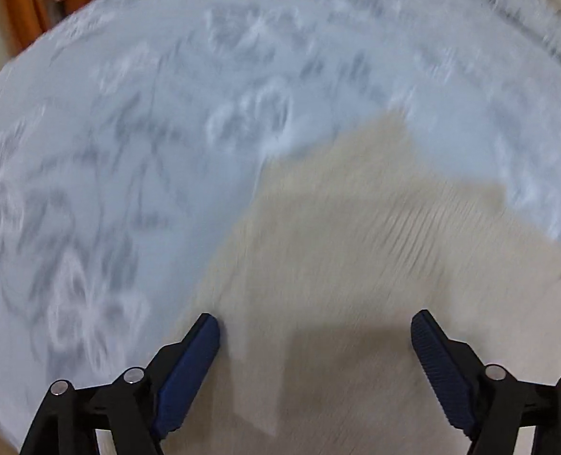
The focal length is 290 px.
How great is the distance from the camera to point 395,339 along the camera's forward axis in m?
0.15

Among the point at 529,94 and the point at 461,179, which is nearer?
the point at 461,179

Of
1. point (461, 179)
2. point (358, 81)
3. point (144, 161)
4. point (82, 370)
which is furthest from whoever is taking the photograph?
point (358, 81)

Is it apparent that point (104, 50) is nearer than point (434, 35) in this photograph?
Yes

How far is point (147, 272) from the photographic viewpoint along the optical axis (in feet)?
0.49

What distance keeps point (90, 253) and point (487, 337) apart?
262 millimetres

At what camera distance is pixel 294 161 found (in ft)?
0.63

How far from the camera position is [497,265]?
0.18 metres

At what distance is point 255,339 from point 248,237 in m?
0.06

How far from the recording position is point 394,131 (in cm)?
21.9

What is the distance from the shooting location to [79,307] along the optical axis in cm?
13.6

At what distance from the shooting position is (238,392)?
0.425 feet

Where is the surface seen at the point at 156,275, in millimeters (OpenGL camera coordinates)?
(-69, -25, -150)

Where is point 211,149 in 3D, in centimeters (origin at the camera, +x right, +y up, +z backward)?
(-4.7, 5.2, -18.8)

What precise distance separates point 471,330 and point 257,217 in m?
0.16

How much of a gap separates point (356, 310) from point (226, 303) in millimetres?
71

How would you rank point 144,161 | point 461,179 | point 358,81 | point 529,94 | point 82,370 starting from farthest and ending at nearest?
point 529,94 > point 358,81 > point 461,179 > point 144,161 > point 82,370

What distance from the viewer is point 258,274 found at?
6.20 inches

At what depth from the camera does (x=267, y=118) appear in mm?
206

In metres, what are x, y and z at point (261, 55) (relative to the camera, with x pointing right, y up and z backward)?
(-0.021, 0.161, -0.242)

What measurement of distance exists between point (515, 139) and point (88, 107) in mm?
455

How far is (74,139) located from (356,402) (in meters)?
0.26

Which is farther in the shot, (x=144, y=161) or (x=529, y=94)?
(x=529, y=94)
